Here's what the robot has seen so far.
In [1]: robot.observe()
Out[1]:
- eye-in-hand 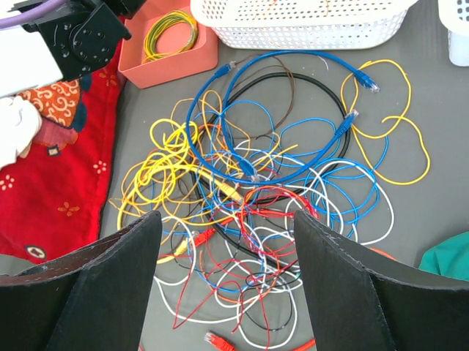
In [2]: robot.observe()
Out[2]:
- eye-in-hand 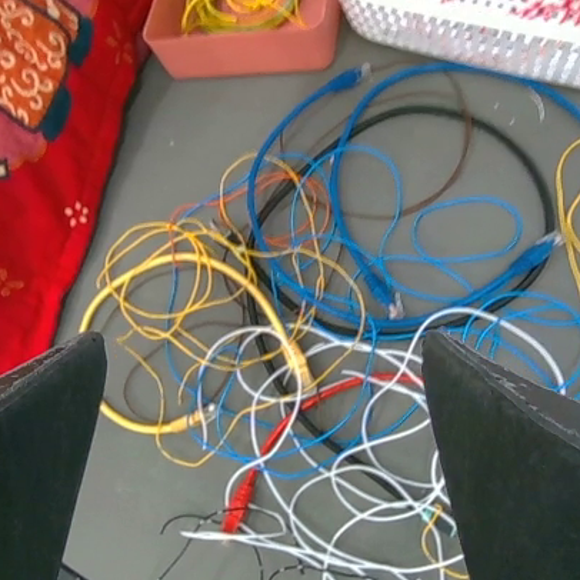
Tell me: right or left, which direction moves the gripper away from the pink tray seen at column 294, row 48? Left
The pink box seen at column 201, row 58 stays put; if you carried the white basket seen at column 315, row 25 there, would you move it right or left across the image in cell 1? Left
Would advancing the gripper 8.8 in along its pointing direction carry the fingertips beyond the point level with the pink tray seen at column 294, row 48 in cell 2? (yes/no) No
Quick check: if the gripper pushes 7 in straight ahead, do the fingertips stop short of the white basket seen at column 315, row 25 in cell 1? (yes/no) Yes
